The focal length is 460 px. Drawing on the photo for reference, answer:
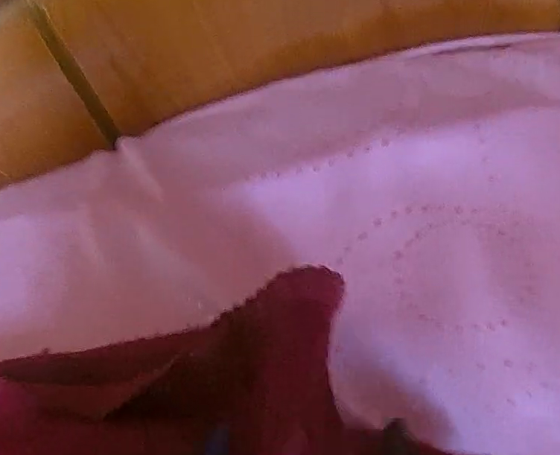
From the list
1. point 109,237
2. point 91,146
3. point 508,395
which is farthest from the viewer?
point 91,146

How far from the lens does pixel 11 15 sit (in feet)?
0.985

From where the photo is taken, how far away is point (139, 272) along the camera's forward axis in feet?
0.738

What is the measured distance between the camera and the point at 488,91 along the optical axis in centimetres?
24.0

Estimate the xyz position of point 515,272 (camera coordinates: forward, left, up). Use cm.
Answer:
(16.7, -9.3, -1.5)

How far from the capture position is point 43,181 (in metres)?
0.326

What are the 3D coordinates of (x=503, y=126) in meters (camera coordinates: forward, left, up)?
(0.218, -0.114, 0.057)

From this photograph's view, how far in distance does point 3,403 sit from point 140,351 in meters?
0.072

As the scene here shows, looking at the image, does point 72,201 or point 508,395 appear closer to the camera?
point 508,395

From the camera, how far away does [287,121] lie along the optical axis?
26.9cm

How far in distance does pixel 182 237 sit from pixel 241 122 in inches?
3.69

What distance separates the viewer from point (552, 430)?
125 mm

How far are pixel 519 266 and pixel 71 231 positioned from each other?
9.70 inches

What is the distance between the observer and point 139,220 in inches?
9.87

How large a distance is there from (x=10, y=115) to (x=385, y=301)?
38.1 cm

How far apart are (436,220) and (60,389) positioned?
172mm

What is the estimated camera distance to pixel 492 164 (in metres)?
0.204

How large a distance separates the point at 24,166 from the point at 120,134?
0.118 metres

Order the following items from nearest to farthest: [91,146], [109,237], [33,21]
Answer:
[109,237] < [33,21] < [91,146]

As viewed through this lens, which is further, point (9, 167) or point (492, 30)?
point (9, 167)

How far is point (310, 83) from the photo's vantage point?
293mm

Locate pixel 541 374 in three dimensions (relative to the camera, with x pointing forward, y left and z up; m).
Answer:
(0.138, -0.092, -0.048)

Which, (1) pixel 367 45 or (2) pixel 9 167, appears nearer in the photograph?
(1) pixel 367 45
